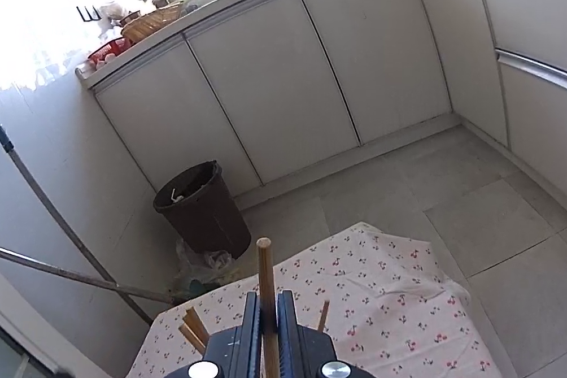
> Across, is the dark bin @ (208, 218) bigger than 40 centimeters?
no
